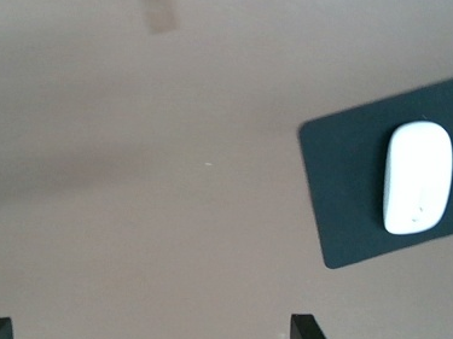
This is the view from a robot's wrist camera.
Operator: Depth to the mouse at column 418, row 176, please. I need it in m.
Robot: Close to 0.425m.
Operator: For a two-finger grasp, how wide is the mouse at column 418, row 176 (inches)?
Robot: I'd put it at 2.4in.
